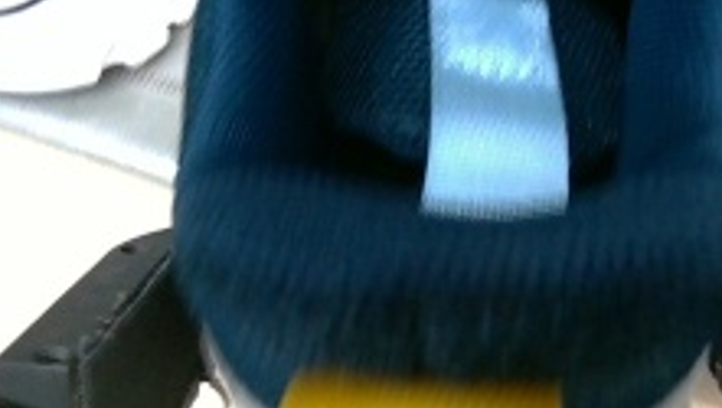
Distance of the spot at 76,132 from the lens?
0.189m.
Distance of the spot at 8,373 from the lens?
0.065m.
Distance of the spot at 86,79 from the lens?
0.188m.
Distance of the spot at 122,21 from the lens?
0.181m.
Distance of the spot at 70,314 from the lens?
0.073m.
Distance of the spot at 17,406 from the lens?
0.066m.
